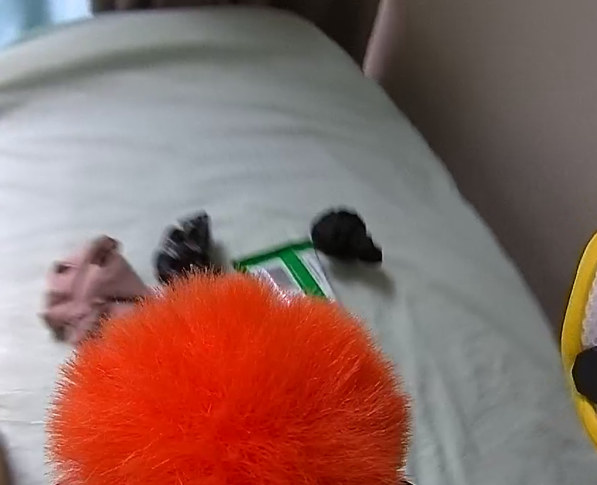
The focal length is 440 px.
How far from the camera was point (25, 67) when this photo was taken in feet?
1.460

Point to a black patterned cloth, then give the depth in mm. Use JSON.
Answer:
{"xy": [182, 242], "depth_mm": 334}

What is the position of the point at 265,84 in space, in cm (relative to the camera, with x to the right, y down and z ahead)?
(-3.7, -20.3, 53.5)

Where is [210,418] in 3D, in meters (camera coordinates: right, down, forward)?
(-0.012, 0.024, 0.055)

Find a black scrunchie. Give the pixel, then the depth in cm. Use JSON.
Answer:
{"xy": [341, 237], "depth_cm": 38.0}

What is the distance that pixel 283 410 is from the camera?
58mm

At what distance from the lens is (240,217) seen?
408 mm

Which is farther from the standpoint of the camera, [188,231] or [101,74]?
[101,74]

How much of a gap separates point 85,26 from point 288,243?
0.428 m

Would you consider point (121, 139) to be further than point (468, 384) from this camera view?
Yes

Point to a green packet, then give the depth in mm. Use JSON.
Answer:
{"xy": [289, 269], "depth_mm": 344}

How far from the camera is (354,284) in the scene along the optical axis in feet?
1.269

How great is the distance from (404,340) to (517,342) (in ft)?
0.421

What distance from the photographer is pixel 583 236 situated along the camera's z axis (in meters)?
0.512

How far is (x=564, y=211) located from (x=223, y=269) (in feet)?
1.562

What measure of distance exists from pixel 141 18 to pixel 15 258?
387 millimetres

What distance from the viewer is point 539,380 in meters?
0.365

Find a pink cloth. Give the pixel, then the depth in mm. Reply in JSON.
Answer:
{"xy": [86, 288], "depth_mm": 303}

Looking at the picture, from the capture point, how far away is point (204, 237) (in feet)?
1.151

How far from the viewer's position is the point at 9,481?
22.2 centimetres

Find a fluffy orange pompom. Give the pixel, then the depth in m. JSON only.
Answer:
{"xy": [228, 454], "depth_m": 0.053}

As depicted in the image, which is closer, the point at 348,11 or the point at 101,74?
the point at 101,74
